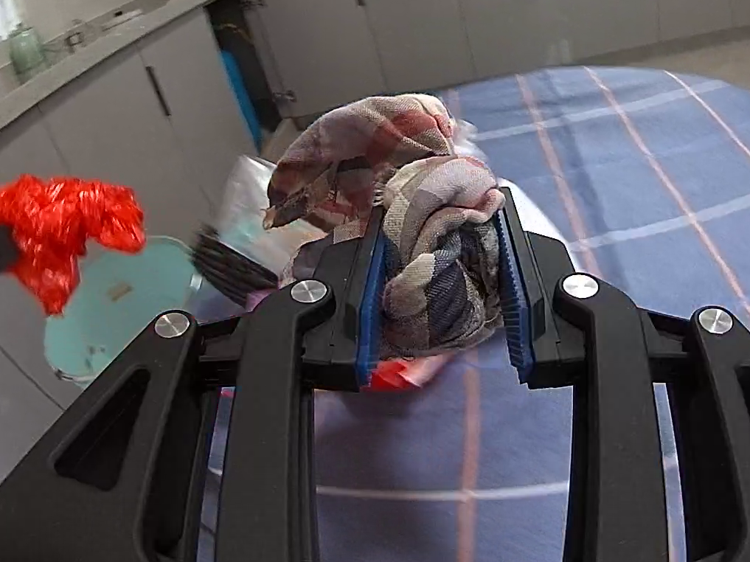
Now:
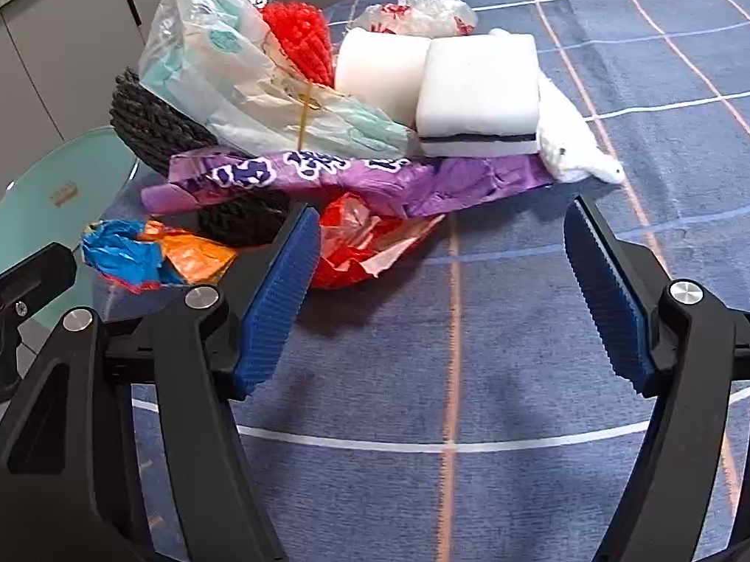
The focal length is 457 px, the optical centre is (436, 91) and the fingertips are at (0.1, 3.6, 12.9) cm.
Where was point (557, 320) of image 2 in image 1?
[544, 409]
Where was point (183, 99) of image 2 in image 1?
[258, 255]
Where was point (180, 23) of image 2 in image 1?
[254, 202]
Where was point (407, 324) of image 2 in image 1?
[437, 412]
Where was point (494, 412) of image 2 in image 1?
[500, 472]
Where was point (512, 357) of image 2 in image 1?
[513, 434]
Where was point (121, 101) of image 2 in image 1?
[203, 249]
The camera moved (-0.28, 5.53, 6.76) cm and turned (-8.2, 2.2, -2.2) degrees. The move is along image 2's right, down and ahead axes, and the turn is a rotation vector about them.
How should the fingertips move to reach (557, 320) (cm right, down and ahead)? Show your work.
Match in image 1: (544, 409)
Lens distortion: too large to triangulate
Depth by eye ~ 15.9 cm
Right of the camera ~ 4.8 cm
Down from the camera ~ 9.0 cm
Offset = (right, down, depth) - fingertips = (4.8, 9.0, 15.9) - (0.1, 3.6, 12.9) = (4.7, 5.4, 3.0) cm
Between the fingers? no
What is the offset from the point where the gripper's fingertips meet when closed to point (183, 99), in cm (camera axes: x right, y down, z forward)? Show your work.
Match in image 1: (258, 255)
Lens distortion: too large to triangulate
Depth by eye ~ 19.2 cm
Right of the camera ~ -11.9 cm
Down from the camera ~ 0.4 cm
Offset = (right, down, depth) - fingertips = (-11.9, 0.4, 19.2) - (0.1, 3.6, 12.9) = (-12.0, -3.2, 6.3) cm
Between the fingers? no
